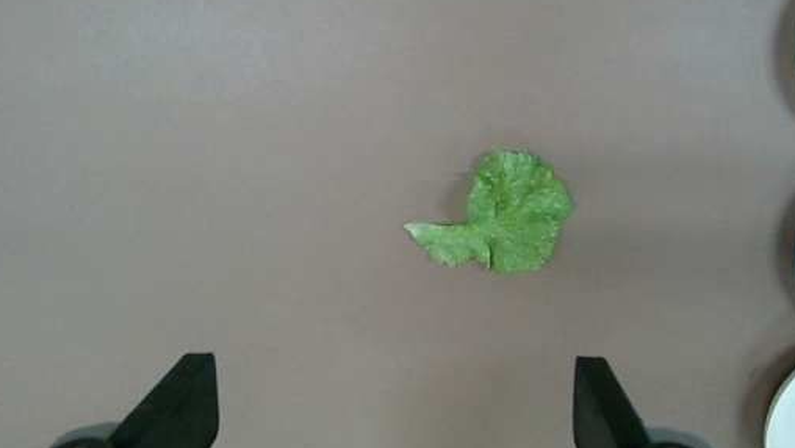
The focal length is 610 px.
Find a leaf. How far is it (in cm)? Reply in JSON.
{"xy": [520, 202], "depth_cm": 62.7}
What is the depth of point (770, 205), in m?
0.645
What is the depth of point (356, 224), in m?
0.638
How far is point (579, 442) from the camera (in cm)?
14.5
